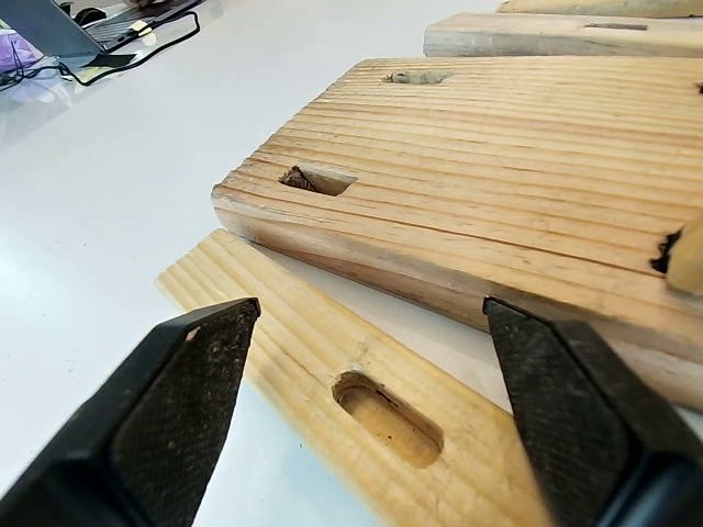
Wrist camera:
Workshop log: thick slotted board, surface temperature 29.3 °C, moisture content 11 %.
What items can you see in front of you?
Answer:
I can see slotted wooden boards, a white tabletop, part of a laptop, black cables and my gripper's fingers.
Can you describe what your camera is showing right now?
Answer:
Several light wooden pieces with slots cut into them lie on a white surface in front of my two dark gripper fingers, with a laptop and some cables in the far corner.
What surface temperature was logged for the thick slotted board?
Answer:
29.3 °C
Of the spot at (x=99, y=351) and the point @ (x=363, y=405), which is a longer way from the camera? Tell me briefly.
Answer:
The spot at (x=99, y=351) sits farther back.
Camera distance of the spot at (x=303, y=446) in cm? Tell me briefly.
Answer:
Maybe 10.2 cm.
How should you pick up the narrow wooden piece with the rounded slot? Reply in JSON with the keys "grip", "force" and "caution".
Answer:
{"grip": "close the fingers on its two long sides", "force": "firm but moderate", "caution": "avoid bumping the thicker board beside it"}
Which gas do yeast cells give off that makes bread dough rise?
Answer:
Carbon dioxide
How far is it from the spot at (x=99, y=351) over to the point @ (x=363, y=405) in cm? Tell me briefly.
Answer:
12.4 cm
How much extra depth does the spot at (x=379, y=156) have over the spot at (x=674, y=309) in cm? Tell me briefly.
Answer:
Roughly 6.2 cm farther from the camera.
